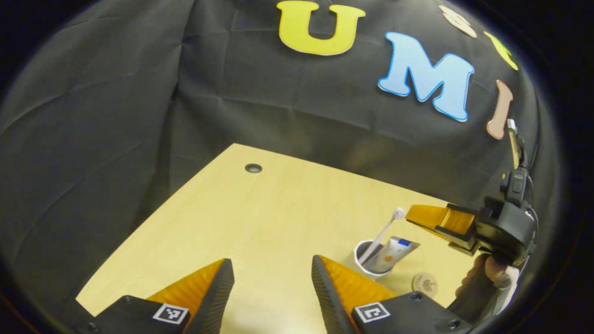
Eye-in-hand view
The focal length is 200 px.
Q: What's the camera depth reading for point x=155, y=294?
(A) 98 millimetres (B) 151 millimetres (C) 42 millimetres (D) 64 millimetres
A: D
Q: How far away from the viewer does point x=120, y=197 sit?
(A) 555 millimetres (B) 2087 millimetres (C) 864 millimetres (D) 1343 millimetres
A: A
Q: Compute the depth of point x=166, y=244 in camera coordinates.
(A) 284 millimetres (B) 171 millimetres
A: A
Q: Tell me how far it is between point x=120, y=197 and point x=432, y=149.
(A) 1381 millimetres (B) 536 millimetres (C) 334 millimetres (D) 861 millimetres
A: A
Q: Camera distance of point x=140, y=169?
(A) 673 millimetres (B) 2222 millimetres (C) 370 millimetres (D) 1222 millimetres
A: A
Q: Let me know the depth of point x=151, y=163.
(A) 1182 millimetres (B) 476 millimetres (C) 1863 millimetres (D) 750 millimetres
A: D
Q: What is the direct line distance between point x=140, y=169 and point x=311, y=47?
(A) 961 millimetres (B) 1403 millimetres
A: A
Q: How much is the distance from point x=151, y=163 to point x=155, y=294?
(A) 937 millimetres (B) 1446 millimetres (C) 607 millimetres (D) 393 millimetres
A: A
